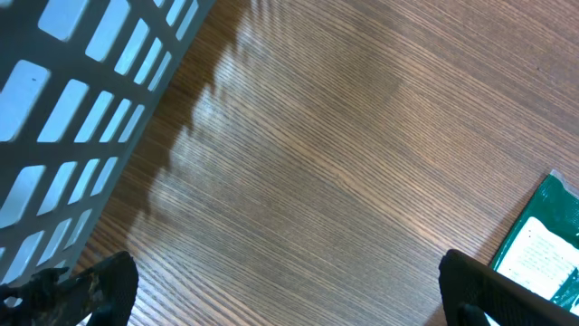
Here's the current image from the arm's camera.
Looking at the image, is the green package at (536,259) situated on the gripper's left or right?

right

Does the TCP fall short of the green package at (536,259) after 6 centimeters along its heading?

yes

